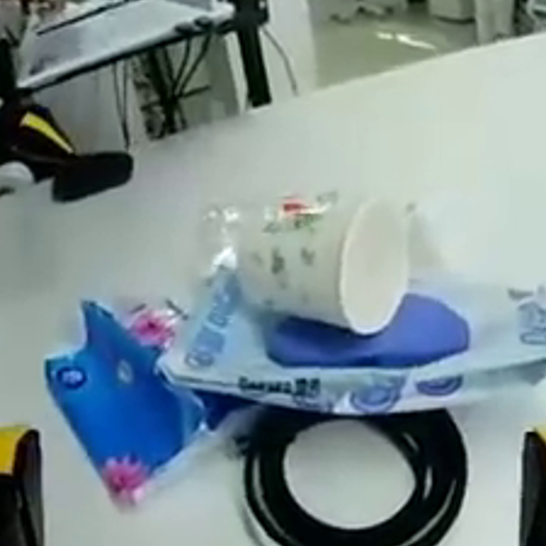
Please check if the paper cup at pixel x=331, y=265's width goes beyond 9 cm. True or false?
False
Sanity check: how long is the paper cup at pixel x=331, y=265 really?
Approximately 9.8 cm
